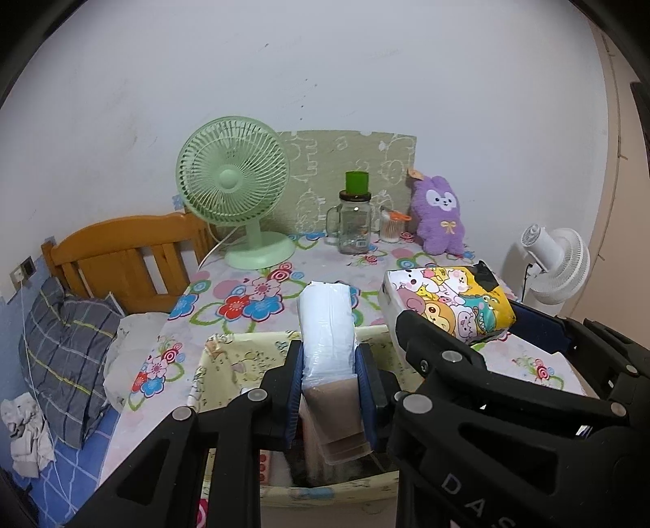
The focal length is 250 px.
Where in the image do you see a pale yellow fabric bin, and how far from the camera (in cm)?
(228,358), 24.4 cm

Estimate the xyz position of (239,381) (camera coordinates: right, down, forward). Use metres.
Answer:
(-0.103, 0.115, 0.266)

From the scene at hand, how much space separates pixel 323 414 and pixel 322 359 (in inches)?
1.01

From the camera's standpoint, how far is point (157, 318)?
0.513m

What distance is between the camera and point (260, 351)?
0.797 ft

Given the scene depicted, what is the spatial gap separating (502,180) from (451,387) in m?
0.862

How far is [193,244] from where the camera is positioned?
2.120ft

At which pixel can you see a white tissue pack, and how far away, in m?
(327, 325), 0.122 m

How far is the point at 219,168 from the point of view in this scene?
36.9cm

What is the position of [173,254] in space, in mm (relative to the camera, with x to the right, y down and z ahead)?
(-477, -91, 667)

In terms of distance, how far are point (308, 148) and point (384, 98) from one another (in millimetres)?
247

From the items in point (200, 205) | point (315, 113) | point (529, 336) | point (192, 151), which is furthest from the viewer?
point (315, 113)

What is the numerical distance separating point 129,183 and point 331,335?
0.819 m

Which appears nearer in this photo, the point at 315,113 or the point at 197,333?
the point at 197,333

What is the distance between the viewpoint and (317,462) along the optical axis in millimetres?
165

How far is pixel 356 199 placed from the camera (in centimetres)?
51.4

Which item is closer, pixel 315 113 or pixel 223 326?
pixel 223 326

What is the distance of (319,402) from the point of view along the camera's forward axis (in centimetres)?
9.6

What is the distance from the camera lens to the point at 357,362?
10.9 centimetres

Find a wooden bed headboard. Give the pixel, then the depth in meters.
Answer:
(121,260), 0.648 meters
